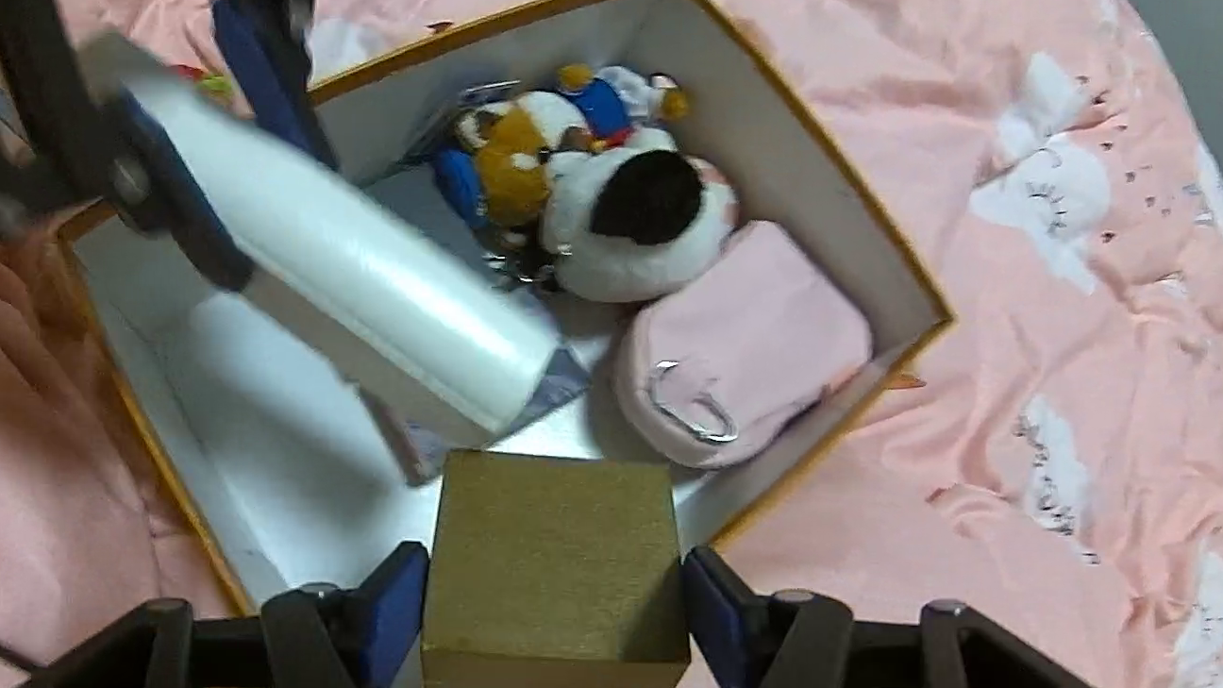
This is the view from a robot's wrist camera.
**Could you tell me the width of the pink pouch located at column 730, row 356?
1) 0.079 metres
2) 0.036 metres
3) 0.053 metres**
1

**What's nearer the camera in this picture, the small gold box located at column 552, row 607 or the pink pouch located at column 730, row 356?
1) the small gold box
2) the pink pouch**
1

